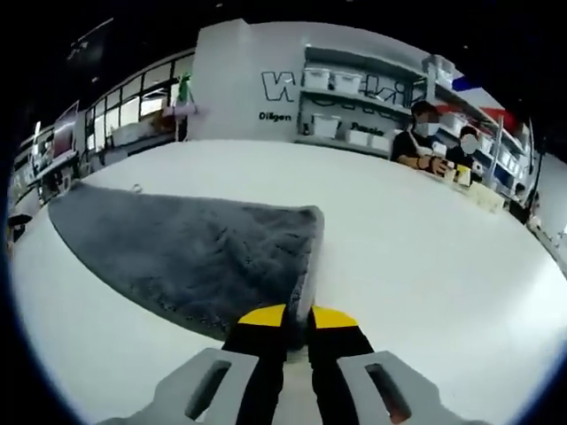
Prompt: What's the range from the camera to point (304, 94)?
[A] 4ft [B] 10ft [C] 7ft [D] 16ft
Response: C

Prompt: Of point (182, 116) and point (317, 73), which lies nearer to the camera?
[A] point (182, 116) [B] point (317, 73)
Response: B

Prompt: Please report the distance between the lens and point (381, 129).
[A] 3ft [B] 12ft [C] 7ft [D] 4ft
Response: C

Prompt: Point (411, 290) closer than 0.2ft to the lens?
[A] Yes [B] No
Response: B

Prompt: Who's farther from the camera here, point (151, 169) or point (174, 160)?
[A] point (151, 169) [B] point (174, 160)
Response: B

Prompt: How far does point (381, 129) sit from point (182, 116)?
[A] 9ft [B] 15ft [C] 26ft [D] 5ft
Response: A

